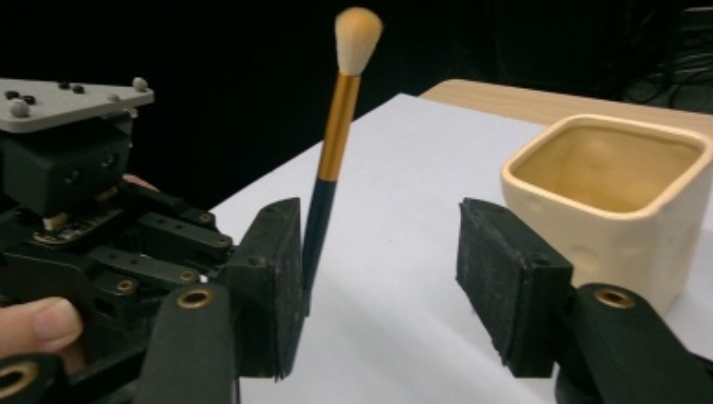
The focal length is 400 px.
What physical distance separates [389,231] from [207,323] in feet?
1.100

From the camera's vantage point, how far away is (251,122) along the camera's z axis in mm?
1257

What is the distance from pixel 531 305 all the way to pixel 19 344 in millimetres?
183

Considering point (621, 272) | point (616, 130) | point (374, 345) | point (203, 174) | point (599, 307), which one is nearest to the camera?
point (599, 307)

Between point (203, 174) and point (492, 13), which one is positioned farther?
point (492, 13)

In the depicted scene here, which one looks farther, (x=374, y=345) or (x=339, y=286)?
(x=339, y=286)

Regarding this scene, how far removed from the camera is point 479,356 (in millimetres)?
265

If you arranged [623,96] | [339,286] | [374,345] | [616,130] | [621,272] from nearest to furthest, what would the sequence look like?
[621,272], [616,130], [374,345], [339,286], [623,96]

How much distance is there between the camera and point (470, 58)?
1586 mm

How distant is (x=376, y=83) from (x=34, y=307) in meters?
1.494

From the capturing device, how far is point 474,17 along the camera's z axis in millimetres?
1543

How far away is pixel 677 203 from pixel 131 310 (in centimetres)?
23.7

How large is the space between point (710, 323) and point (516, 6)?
156.9 centimetres

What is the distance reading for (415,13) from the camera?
1.573 meters

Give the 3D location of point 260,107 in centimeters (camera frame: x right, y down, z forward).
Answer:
(-30.4, -29.7, 126.3)

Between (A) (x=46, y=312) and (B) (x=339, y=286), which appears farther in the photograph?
(B) (x=339, y=286)

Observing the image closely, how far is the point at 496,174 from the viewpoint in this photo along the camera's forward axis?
0.411 m

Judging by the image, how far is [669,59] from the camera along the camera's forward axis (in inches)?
60.48

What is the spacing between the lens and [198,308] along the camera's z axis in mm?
64

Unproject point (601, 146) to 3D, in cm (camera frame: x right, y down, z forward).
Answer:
(15.2, -3.4, 25.1)

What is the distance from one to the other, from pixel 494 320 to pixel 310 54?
53.28 inches

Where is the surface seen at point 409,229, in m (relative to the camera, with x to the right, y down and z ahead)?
(0.051, 0.026, 0.384)

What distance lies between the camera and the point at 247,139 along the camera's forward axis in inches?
49.74
